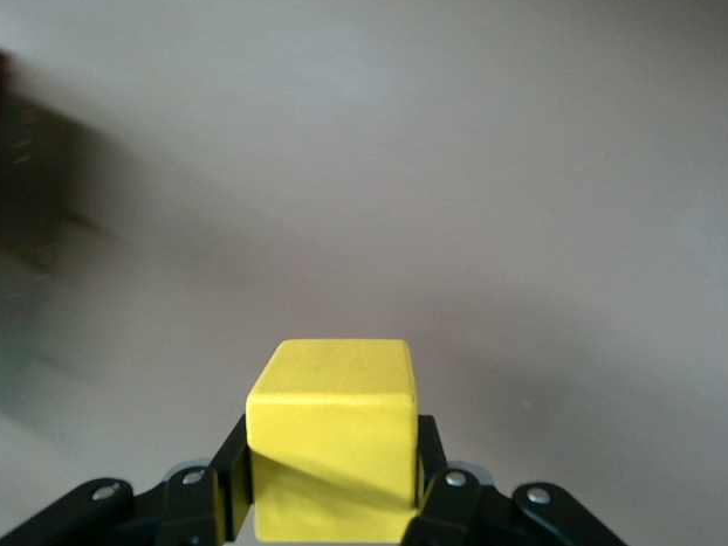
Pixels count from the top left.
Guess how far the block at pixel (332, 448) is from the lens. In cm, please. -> 13.0 cm
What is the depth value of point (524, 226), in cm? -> 39.2 cm
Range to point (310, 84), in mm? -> 410 mm
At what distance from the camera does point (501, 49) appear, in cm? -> 37.4 cm
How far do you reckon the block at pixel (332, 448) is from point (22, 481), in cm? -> 62.1 cm
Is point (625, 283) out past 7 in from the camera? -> yes
